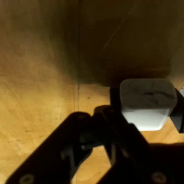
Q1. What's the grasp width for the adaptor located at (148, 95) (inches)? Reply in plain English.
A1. The span of the adaptor located at (148, 95) from edge to edge is 1.5 in.

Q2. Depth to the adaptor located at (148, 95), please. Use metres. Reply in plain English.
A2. The estimated depth of the adaptor located at (148, 95) from the camera is 0.136 m.

